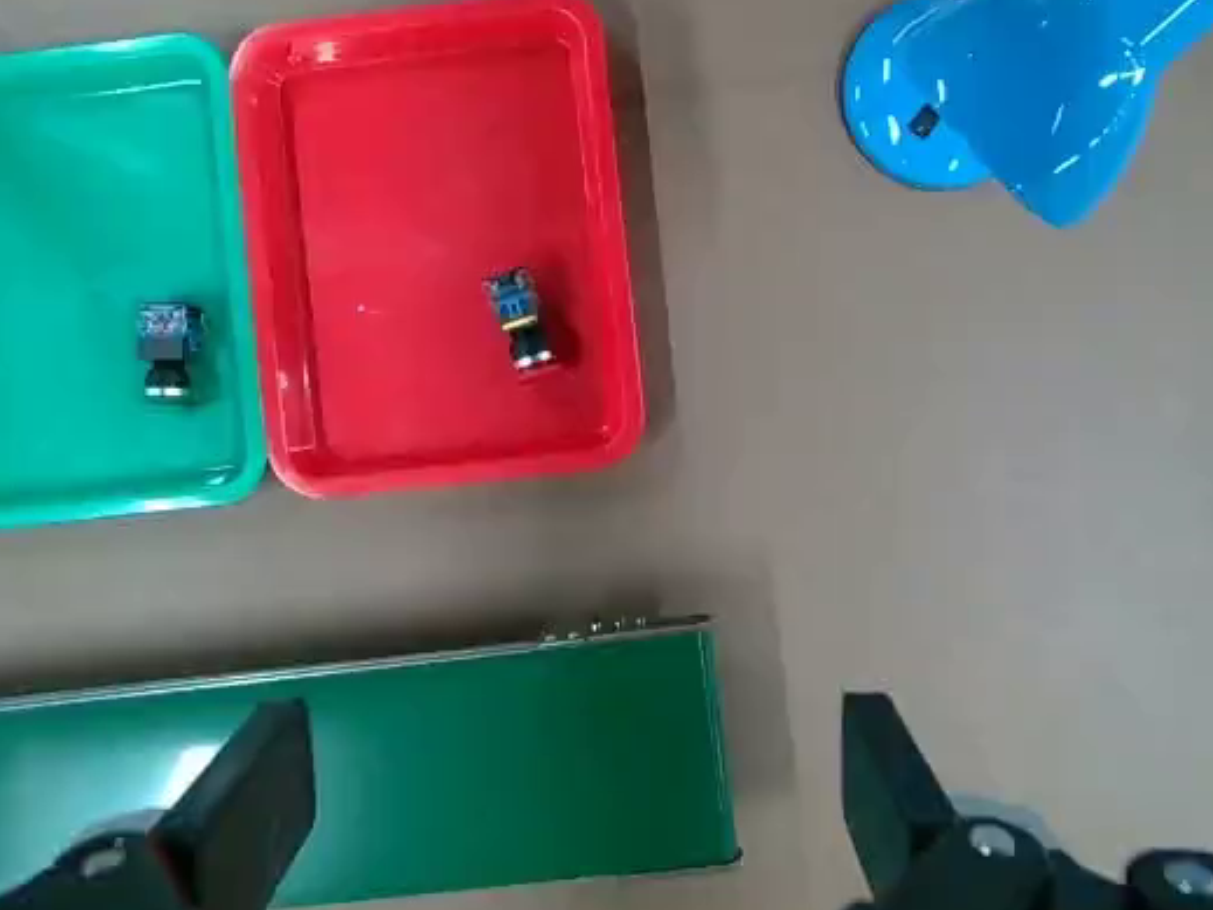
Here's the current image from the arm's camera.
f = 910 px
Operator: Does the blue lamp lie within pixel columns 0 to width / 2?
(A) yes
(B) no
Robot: B
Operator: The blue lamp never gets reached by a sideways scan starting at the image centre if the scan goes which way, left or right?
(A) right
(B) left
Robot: B
